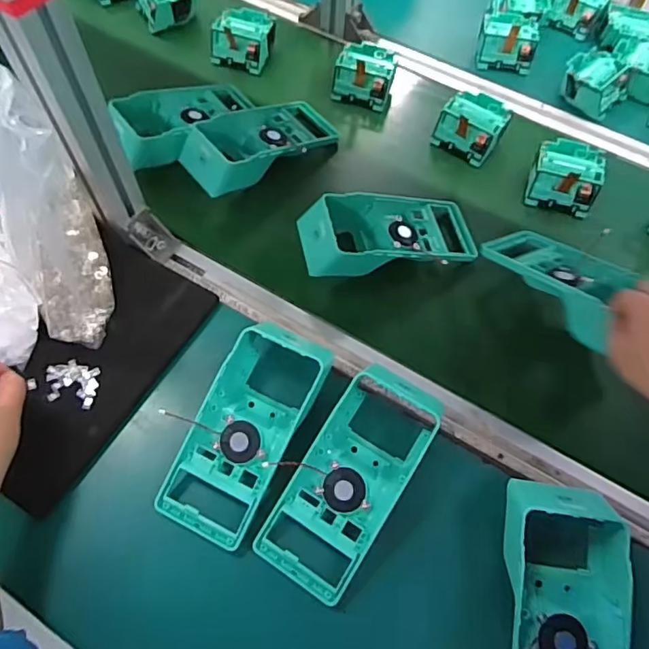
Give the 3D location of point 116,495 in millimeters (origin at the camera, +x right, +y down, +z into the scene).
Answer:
(-180, 149, 444)

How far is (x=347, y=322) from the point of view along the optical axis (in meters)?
0.55

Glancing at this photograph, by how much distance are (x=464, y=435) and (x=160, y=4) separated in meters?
0.70

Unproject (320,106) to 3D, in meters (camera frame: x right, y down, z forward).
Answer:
(-0.006, -0.292, 0.686)

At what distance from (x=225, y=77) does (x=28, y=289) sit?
41.6 centimetres

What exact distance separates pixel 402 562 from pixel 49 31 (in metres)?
0.49

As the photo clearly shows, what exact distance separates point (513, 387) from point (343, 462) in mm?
189

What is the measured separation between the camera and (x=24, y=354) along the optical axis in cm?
48.3

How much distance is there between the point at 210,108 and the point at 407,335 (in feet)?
1.26

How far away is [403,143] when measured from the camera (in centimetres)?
66.8

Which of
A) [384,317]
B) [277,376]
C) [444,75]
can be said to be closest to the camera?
[277,376]

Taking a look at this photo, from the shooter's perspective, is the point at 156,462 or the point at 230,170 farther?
the point at 230,170

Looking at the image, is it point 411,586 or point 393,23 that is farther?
point 393,23

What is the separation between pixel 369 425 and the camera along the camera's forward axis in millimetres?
470

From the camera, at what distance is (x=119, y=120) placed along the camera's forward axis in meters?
0.58

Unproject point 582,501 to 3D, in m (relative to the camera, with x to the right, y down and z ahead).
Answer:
(0.201, 0.137, 0.398)

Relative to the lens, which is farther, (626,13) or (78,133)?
(626,13)

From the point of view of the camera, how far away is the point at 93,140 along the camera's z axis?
44.4 cm

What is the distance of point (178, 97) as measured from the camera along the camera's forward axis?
642mm

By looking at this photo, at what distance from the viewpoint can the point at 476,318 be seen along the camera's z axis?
54.7cm

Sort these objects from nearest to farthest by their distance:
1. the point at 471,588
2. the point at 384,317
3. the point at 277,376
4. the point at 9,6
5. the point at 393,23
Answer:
the point at 9,6 → the point at 471,588 → the point at 277,376 → the point at 384,317 → the point at 393,23

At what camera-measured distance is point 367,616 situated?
43.9 centimetres

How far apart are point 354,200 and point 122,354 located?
28.7 cm
